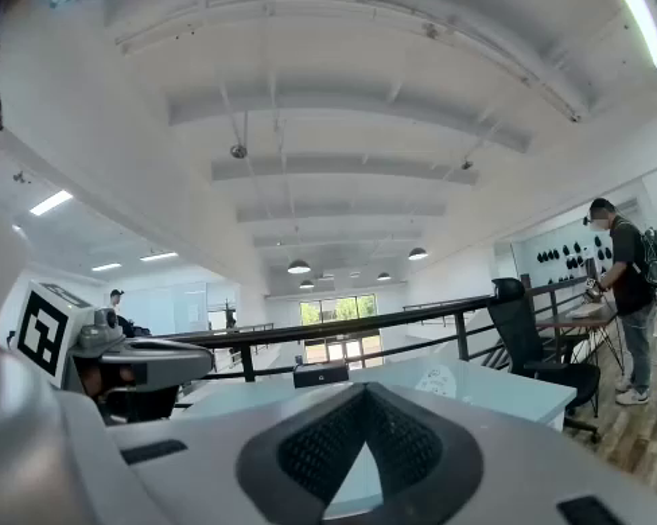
> Tell me the distance from the viewpoint to the pouch near (438, 378). In metres, please. Digits only.
0.54
> Tell me the distance from the viewpoint to point (294, 171). In metres, please. Digits only.
3.86
> Tell me the distance from the viewpoint to point (436, 125). In metres, please. Digits only.
2.73
> Tell me the distance from the viewpoint to point (273, 303). In metres, please. Digits only.
6.86
> Tell me the distance from the viewpoint to point (431, 385). In metres, please. Digits only.
0.52
> Tell me the distance from the viewpoint to point (177, 302). In metres, please. Digits only.
5.27
> Report the depth value at point (322, 296). In metres, please. Digits only.
6.50
> Checking: how far is point (259, 150) from my camera right now, in metres? Digits only.
3.44
